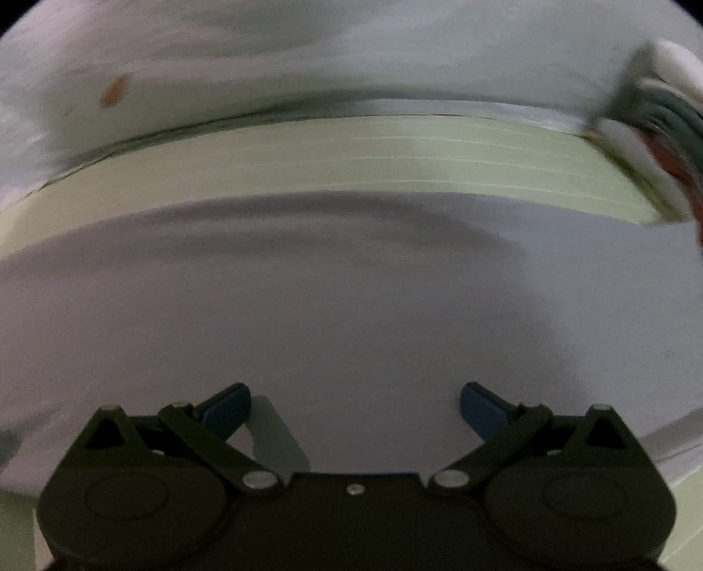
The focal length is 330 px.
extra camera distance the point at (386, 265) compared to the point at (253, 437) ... 6.4 cm
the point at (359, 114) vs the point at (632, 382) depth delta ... 21.6 cm
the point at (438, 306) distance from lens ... 18.2 cm
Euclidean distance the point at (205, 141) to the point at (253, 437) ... 36.1 cm
